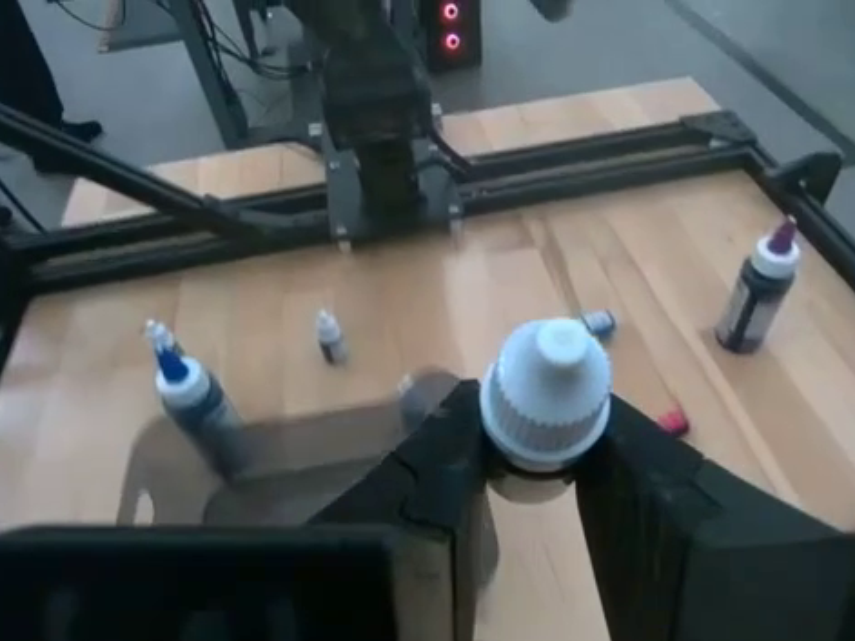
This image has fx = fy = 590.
### How much distance separates the camera from the white cap at column 547, row 378?
Roughly 72 millimeters from the viewpoint.

### I'd like to know the width of the dark food coloring bottle at column 768, row 269.
33 millimeters or so.

### What depth does the camera see the dark food coloring bottle at column 768, row 269 at?
About 404 millimeters from the camera.

